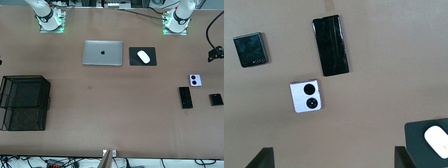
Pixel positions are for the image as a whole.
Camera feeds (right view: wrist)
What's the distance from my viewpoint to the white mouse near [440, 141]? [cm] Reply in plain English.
The depth is 58.5cm.

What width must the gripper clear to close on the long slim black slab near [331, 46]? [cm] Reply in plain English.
Something like 7.2cm.

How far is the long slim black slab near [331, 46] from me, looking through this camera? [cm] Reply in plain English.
It's about 54.6cm away.

